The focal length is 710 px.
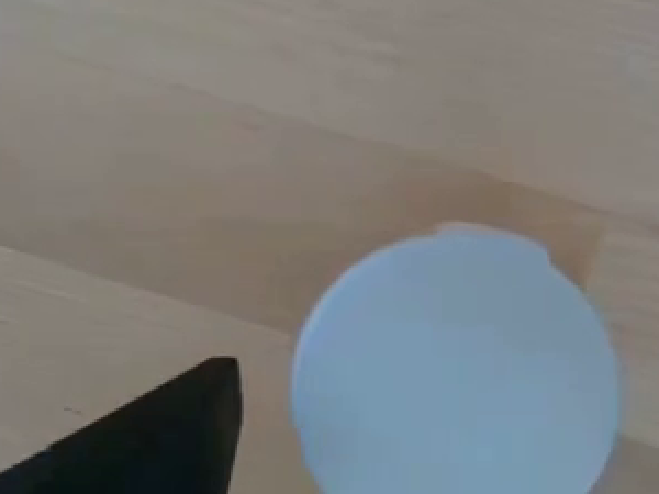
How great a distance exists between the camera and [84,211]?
17.3 cm

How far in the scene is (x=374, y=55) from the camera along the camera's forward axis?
158 mm

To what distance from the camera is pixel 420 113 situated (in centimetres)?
15.7

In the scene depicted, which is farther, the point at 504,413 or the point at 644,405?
the point at 644,405

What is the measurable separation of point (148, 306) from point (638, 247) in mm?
113

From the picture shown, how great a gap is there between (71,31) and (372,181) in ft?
0.252

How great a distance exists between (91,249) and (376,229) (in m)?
0.068

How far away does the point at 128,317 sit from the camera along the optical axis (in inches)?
6.85

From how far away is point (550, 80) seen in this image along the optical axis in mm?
151

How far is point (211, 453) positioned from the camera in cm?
9.2

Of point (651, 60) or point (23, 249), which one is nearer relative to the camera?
point (651, 60)

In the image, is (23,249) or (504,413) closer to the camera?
(504,413)

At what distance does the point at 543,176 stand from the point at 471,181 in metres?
0.016

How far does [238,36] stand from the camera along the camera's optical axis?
0.163 meters

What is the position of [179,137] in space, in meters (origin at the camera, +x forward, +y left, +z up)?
(0.168, 0.034, 0.025)

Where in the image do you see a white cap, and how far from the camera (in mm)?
(453,389), 95 mm

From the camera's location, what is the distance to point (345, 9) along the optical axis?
6.23 inches

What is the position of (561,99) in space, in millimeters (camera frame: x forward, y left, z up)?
(151, -50, 32)
